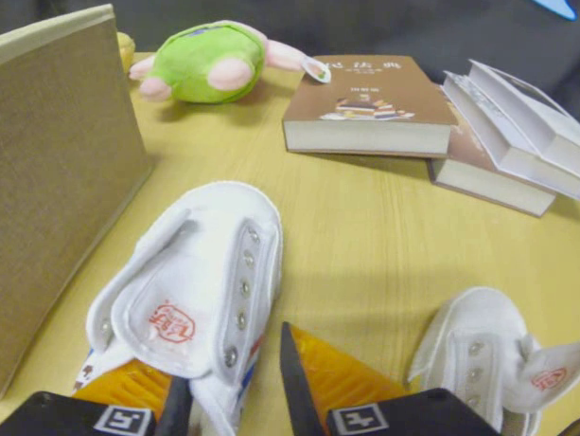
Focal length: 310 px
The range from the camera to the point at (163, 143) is 299 millimeters.
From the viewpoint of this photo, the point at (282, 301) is 201 millimeters away.
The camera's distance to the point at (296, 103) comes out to 314 millimeters.
